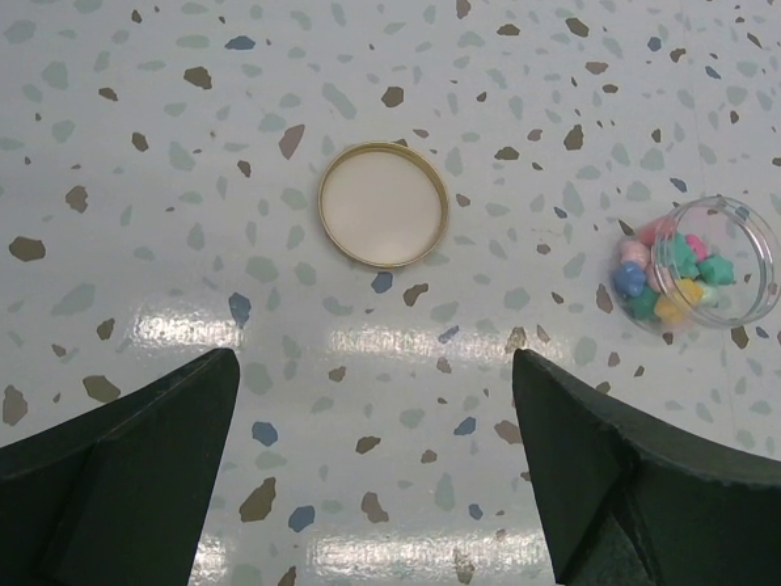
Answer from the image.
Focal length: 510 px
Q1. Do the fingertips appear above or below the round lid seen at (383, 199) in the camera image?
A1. In the camera image, the fingertips are below the round lid seen at (383, 199).

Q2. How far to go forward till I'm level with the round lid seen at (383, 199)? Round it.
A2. I'd say 0.18 meters.

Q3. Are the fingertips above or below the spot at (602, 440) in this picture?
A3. In the picture, the fingertips are above the spot at (602, 440).

